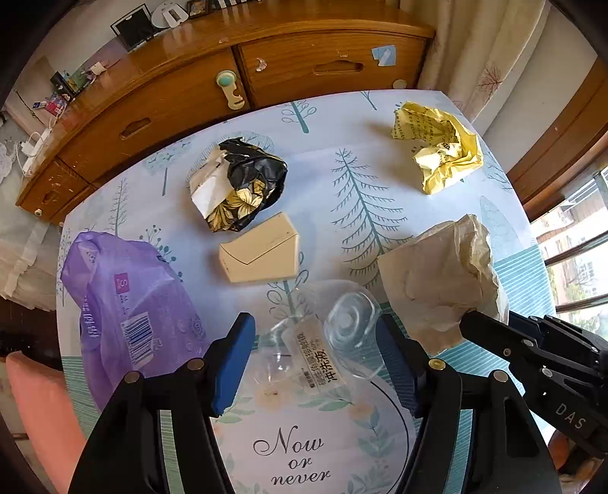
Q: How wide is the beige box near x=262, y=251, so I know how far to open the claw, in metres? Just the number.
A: 0.042
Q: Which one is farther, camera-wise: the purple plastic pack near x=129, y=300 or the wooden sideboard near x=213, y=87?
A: wooden sideboard
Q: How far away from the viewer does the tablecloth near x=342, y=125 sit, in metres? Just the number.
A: 0.221
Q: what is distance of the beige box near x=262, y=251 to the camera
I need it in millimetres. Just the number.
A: 163
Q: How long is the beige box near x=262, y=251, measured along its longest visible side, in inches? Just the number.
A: 2.3
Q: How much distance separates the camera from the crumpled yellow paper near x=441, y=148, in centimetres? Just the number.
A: 15.8
